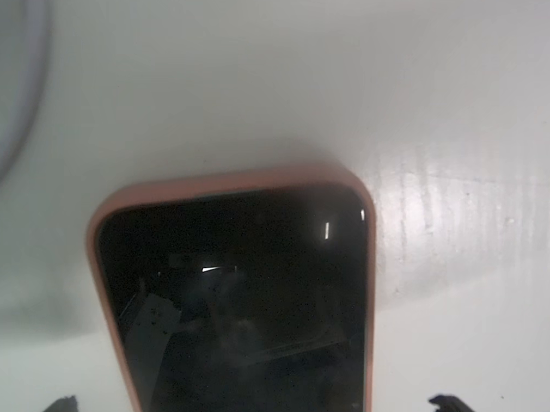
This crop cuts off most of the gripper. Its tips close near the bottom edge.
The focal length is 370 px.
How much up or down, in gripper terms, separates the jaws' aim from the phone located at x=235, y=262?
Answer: up 3.2 cm
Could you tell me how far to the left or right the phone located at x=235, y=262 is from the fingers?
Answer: left 0.5 cm
